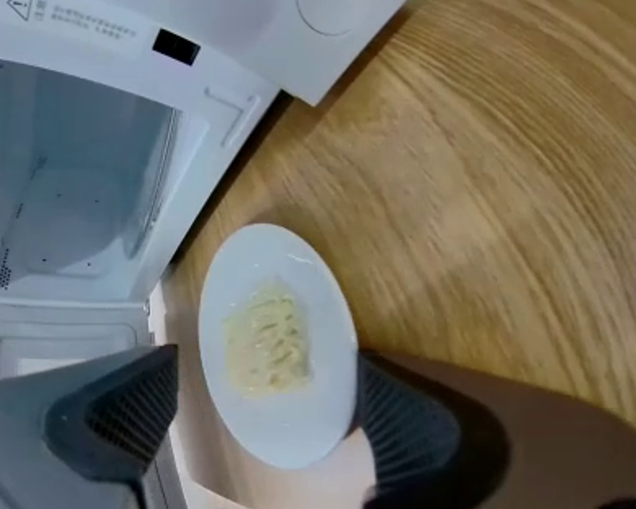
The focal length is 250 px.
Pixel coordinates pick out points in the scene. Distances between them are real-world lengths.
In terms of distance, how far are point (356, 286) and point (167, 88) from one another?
0.144 m

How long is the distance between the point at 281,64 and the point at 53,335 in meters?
0.358

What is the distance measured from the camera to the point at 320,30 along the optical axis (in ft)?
0.273

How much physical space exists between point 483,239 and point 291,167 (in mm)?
115

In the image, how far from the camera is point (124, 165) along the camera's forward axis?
0.331 m

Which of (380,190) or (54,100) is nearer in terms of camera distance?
(380,190)

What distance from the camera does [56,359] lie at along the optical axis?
0.581 ft

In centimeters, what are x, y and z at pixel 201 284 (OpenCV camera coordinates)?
(-11.4, 3.2, 22.5)

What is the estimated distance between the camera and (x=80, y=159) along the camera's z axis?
28.0 centimetres

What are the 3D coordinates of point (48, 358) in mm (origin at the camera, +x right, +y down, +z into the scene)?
(-300, 132, 170)

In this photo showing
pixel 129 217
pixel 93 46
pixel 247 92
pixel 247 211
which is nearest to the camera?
pixel 93 46

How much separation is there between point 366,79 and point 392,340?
13.2 centimetres

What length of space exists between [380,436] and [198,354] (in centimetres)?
20.7

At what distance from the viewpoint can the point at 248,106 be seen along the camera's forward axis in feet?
0.437

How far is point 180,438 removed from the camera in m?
0.251

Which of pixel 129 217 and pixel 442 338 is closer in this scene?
pixel 442 338

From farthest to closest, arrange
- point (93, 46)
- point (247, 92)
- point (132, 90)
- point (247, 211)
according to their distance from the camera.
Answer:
point (247, 211) → point (247, 92) → point (132, 90) → point (93, 46)

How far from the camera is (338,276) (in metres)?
0.127

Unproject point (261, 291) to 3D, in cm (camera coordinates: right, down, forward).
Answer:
(-3.4, 2.3, 14.8)

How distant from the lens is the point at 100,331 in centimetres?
23.0

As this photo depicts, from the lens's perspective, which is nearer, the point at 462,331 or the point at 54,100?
the point at 462,331

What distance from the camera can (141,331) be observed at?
0.891 feet

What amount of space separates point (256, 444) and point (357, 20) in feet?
0.809
